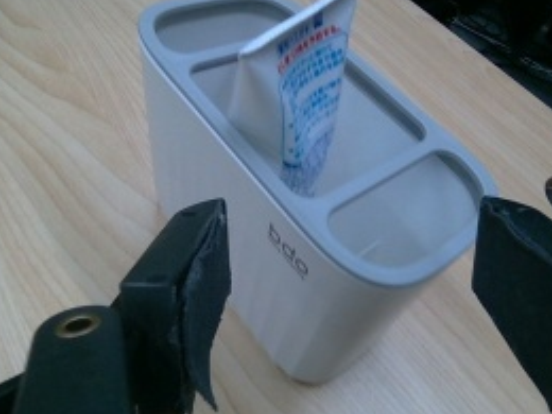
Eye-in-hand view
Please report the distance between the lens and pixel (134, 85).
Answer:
Maybe 323 mm.
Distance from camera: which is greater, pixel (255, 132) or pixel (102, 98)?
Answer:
My answer is pixel (102, 98).
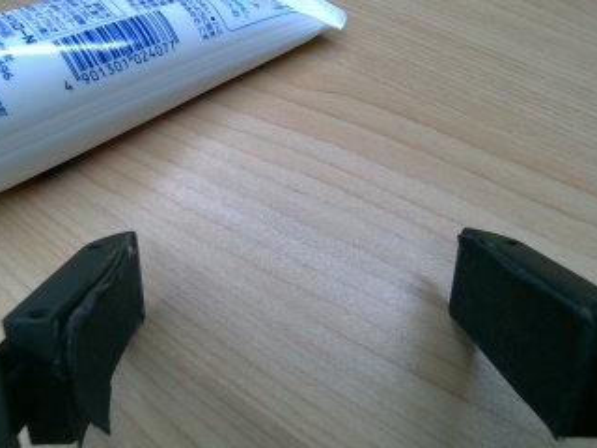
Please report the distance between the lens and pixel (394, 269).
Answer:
Maybe 112 mm.
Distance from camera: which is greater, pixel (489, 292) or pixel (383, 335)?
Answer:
My answer is pixel (383, 335).
